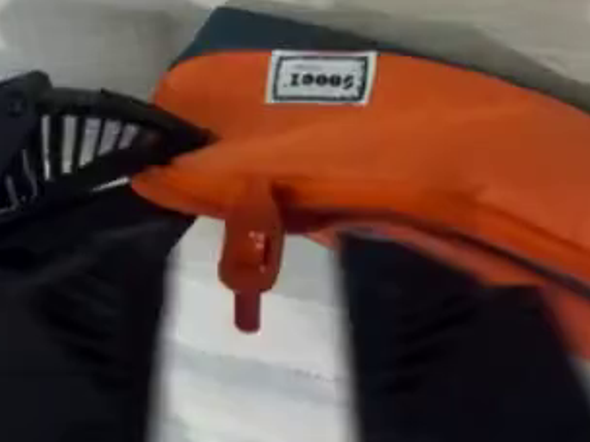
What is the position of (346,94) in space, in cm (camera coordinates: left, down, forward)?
(-1.7, -4.3, 24.2)

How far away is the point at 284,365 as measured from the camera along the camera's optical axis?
0.380 m

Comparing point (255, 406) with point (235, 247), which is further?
point (255, 406)

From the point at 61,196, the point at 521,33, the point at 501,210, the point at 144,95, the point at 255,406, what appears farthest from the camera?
the point at 255,406

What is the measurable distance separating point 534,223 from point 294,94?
92 millimetres

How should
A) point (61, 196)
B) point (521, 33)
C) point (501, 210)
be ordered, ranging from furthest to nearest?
point (521, 33) → point (61, 196) → point (501, 210)

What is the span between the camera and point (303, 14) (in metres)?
0.282

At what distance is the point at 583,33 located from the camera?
26.0cm

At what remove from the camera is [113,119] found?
0.739ft

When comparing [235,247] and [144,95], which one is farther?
[144,95]

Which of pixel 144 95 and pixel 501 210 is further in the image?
pixel 144 95

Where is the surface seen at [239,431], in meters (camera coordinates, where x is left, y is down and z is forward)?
(0.033, 0.122, 0.416)

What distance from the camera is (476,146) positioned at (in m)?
0.211

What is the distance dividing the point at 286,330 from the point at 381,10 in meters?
0.171

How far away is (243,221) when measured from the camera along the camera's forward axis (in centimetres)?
20.9

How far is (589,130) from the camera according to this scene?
22.8 centimetres

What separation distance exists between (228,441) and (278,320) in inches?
4.07

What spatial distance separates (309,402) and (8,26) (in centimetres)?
24.5

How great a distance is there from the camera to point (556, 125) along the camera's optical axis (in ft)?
0.747

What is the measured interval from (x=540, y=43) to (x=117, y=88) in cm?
18.1

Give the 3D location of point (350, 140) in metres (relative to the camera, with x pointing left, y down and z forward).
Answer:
(-0.017, -0.025, 0.220)

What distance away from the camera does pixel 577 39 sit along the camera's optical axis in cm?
26.1

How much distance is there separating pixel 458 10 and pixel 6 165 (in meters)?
0.170
